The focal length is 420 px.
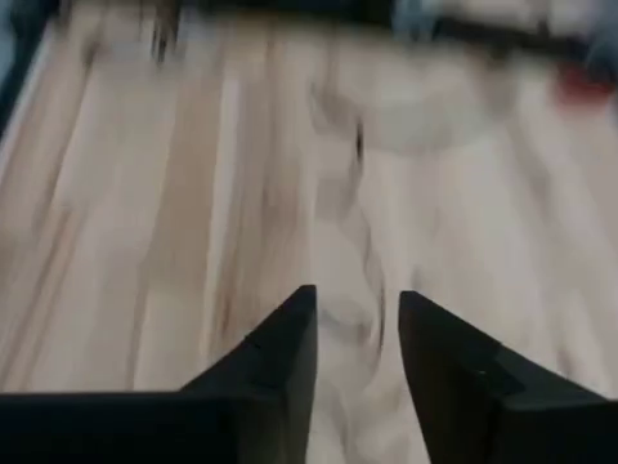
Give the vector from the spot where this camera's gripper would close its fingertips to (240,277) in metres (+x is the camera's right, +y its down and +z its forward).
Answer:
(-0.071, 0.019, 0.241)

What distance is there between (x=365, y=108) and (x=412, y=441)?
340 millimetres

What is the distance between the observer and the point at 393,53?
533 mm

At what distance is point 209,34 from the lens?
487 millimetres

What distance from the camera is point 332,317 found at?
0.347 m

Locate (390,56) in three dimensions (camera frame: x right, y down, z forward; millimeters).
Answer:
(104, -224, 529)

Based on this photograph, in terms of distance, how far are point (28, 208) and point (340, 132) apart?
11.66 inches

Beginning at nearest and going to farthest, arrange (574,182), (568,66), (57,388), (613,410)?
1. (613,410)
2. (57,388)
3. (574,182)
4. (568,66)

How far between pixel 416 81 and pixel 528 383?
508 millimetres

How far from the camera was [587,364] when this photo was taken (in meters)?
0.367

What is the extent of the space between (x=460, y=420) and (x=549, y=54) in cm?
65.5

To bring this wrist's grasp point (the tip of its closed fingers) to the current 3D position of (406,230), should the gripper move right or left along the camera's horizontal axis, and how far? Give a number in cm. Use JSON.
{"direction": "right", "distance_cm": 8.1}

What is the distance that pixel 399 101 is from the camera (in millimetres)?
490

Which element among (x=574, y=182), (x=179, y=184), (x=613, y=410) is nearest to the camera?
(x=613, y=410)

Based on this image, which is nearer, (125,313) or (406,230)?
(125,313)

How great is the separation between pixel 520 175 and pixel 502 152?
35 millimetres

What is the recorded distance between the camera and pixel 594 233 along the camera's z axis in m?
0.445

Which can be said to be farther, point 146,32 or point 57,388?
point 146,32

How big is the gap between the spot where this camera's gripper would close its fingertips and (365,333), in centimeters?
24.7

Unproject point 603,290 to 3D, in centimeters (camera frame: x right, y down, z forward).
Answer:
(29.7, 5.9, 40.9)

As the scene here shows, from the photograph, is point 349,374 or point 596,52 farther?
point 596,52

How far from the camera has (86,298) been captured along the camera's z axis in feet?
1.048

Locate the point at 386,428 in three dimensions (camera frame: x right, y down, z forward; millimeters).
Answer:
(59, 148, 311)

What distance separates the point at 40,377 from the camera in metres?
0.289

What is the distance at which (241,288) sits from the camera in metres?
0.346

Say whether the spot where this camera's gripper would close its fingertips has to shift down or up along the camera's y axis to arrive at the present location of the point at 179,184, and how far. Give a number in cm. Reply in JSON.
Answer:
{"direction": "up", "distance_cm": 6.2}

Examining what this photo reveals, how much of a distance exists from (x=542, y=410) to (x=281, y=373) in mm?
35
